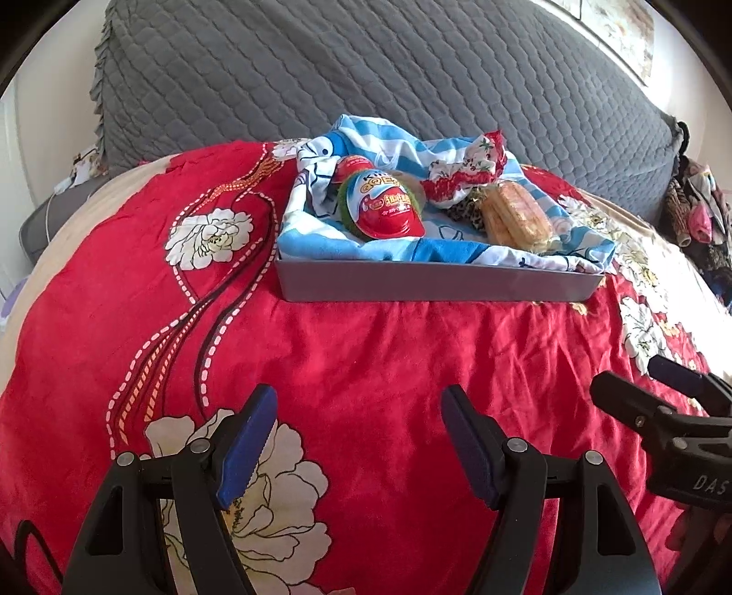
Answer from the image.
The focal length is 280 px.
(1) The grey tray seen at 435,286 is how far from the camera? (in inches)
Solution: 8.0 inches.
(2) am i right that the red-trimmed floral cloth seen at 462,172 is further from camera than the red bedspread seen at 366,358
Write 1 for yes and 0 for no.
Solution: 1
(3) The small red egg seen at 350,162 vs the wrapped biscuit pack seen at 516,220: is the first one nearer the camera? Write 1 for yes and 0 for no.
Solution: 0
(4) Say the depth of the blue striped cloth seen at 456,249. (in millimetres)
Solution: 190 millimetres.
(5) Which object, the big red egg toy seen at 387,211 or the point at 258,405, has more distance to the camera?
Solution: The big red egg toy seen at 387,211.
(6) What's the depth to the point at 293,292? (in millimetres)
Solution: 198 millimetres.
